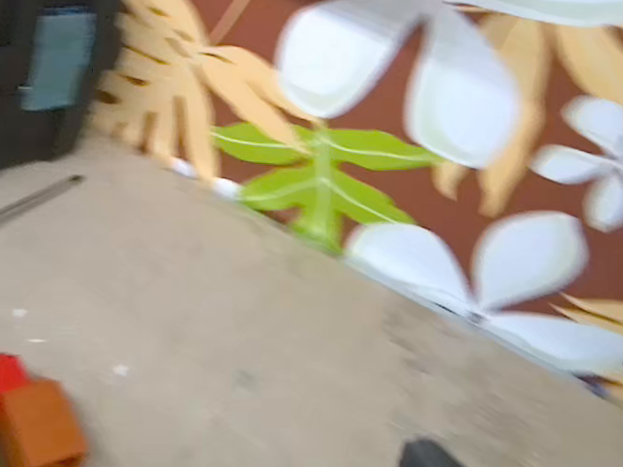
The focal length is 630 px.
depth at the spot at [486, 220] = 62.2 cm
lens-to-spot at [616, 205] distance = 60.5 cm
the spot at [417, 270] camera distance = 65.0 cm
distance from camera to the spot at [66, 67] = 42.7 cm
